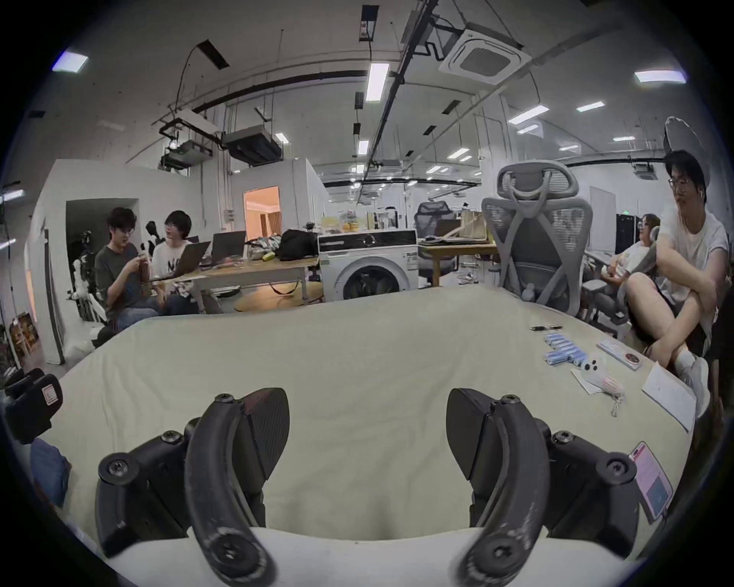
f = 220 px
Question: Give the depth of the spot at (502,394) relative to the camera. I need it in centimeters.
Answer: About 32 cm

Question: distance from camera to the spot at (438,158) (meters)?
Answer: About 7.09 m

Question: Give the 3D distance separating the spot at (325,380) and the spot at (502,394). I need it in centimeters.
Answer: About 35 cm

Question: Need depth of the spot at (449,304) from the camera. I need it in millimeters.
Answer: About 784 mm

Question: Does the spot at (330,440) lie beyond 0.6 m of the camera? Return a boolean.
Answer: False

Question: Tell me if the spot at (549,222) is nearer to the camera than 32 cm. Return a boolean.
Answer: False

